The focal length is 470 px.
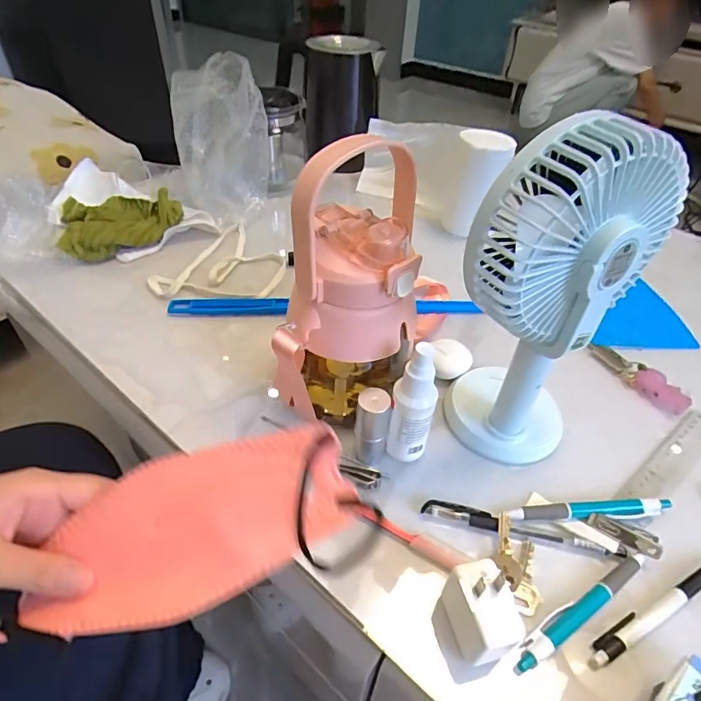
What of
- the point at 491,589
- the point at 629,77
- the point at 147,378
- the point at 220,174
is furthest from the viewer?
the point at 629,77

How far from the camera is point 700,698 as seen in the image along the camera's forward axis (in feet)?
0.82

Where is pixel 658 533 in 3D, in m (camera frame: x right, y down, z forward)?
(0.229, 0.136, 0.352)

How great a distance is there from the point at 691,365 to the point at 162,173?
0.73m

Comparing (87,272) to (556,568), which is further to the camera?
(87,272)

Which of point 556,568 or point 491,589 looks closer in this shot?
point 491,589

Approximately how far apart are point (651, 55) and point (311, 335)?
2.31 meters

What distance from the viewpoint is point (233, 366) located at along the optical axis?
46.7 cm

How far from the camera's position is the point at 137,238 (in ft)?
2.03

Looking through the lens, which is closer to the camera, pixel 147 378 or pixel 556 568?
pixel 556 568

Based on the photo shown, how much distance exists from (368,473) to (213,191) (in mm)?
483

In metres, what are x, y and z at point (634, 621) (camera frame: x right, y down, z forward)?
(0.185, 0.176, 0.307)

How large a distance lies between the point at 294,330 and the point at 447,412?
167 millimetres

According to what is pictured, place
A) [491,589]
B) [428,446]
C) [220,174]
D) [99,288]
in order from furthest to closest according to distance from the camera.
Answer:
[220,174]
[99,288]
[428,446]
[491,589]

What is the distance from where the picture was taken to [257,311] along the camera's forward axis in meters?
0.53

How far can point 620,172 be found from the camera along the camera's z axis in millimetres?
239

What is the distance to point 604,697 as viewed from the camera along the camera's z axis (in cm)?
28.4

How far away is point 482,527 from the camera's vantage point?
35.1 cm

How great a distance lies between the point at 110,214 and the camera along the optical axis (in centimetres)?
65.5

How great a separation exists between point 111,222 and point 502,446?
55.5 centimetres

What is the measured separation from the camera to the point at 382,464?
1.276ft

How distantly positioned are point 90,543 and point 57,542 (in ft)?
0.07

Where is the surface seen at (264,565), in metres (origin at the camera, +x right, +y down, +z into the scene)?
(-0.041, 0.102, 0.224)
